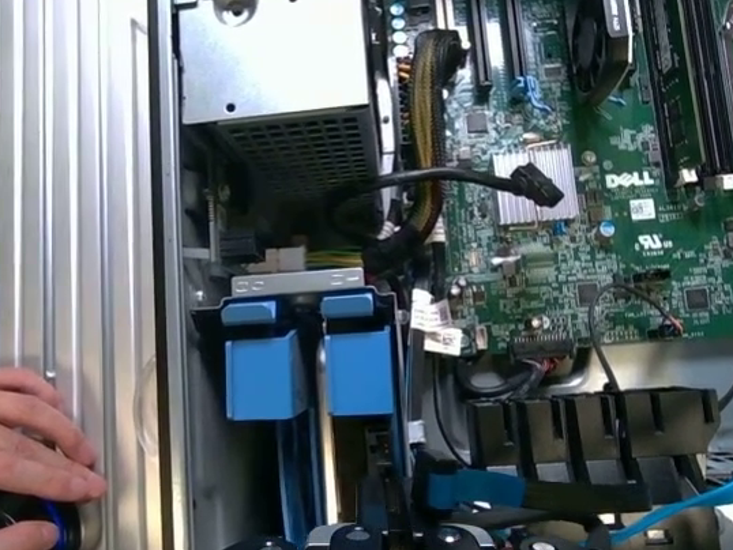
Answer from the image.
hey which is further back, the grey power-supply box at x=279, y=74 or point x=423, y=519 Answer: The grey power-supply box at x=279, y=74.
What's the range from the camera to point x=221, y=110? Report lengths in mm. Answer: 180 mm.
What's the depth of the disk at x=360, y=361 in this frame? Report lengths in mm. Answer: 174 mm.
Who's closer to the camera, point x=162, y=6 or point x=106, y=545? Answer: Point x=162, y=6.
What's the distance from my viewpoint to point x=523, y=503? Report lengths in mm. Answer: 133 mm.
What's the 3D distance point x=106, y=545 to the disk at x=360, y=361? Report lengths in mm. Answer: 267 mm.
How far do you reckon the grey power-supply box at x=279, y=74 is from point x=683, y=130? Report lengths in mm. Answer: 236 mm.
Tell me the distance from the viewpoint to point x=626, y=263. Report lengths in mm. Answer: 310 mm.
